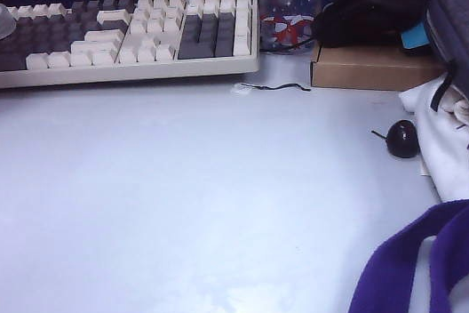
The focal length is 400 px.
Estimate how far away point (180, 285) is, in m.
0.26
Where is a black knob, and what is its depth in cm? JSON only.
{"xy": [401, 139], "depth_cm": 33.4}
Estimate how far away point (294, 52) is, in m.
0.51
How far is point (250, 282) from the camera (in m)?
0.26
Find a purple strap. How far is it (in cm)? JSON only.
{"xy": [441, 305], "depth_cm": 20.0}
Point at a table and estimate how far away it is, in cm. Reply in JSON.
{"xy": [116, 220], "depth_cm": 30.4}
